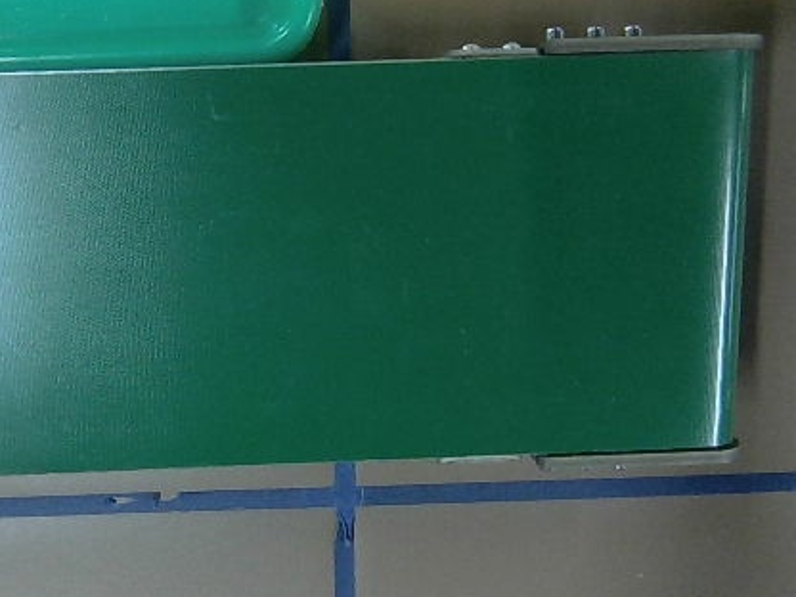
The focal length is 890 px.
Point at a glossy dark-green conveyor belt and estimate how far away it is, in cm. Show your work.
Position in the image: (154, 268)
Edge pixels: (223, 67), (237, 462)
Apparent span = √((237 - 223)² + (462 - 67)²) = 395 px
Physical span ≈ 14.7 cm
Depth = focal length · physical span / apparent span = 890 · 14.7 / 395 = 33.1 cm
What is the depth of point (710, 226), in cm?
32.9
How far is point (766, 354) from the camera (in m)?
0.413
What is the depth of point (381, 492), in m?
0.421
